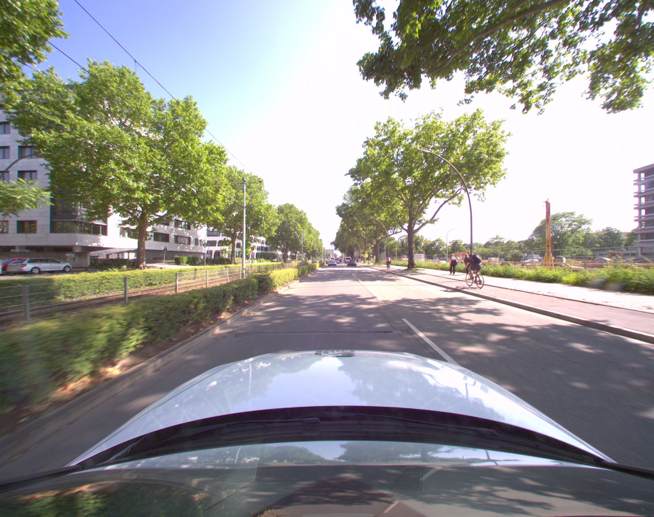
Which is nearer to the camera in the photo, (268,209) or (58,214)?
(58,214)

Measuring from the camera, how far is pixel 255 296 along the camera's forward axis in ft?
28.6

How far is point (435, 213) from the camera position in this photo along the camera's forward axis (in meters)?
28.9

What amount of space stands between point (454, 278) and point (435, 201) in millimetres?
13652

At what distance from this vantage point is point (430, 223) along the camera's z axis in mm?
27688

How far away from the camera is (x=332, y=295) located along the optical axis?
10.2 m

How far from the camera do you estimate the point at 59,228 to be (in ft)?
111

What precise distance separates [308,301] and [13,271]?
28.1 meters

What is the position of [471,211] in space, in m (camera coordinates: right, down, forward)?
(8.90, -2.82, 15.52)

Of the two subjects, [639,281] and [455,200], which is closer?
[639,281]

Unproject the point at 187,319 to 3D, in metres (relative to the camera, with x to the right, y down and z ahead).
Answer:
(-2.80, 1.20, 4.75)

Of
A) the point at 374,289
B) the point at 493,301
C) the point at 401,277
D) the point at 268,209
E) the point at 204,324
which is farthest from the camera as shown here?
the point at 268,209

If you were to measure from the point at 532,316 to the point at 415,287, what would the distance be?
6891 mm

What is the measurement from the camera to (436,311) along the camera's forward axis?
7.07 metres

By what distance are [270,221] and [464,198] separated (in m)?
36.2

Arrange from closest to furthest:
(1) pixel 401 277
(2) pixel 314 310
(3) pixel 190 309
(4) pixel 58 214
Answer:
(3) pixel 190 309 < (2) pixel 314 310 < (1) pixel 401 277 < (4) pixel 58 214

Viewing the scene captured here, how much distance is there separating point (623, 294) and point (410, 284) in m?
8.39

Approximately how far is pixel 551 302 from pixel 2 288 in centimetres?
1707

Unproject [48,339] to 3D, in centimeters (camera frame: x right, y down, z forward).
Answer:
(-284, 82, 246)

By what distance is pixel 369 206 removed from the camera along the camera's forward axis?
32984 mm

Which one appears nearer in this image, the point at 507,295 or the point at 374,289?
the point at 507,295

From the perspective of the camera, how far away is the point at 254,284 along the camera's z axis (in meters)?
8.63

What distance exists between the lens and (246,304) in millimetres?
8011
